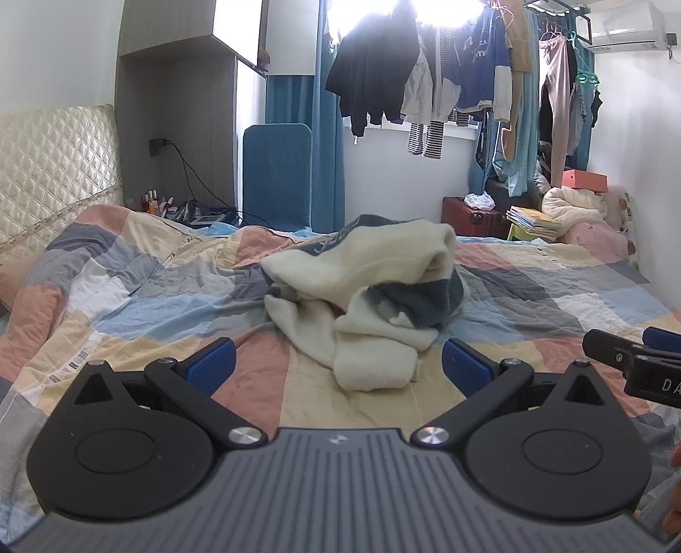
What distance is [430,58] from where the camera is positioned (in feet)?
5.255

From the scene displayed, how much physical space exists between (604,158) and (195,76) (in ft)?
9.266

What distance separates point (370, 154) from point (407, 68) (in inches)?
45.77

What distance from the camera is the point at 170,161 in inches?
58.38

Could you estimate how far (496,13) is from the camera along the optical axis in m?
1.117

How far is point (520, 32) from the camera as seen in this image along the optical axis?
120.2 cm

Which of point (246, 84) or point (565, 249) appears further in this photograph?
point (246, 84)

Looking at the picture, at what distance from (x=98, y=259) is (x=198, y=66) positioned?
1.201 m

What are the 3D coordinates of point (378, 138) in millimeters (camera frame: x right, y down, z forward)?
(289, -1013, 2381)

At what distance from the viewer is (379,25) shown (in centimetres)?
122.0

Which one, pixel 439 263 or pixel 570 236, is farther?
pixel 570 236

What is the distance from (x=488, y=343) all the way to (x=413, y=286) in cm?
18.5

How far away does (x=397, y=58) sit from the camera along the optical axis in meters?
1.259

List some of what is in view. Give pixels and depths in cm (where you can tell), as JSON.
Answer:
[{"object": "quilted headboard", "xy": [51, 162]}, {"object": "cream-and-grey sweater", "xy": [365, 289], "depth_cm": 54.0}, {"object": "patchwork quilt", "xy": [128, 305], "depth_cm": 60.9}]

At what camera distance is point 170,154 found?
146.6cm

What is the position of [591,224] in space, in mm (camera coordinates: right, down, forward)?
(1550, -258, 1524)

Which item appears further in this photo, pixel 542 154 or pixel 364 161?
pixel 364 161

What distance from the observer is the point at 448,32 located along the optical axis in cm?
149.4
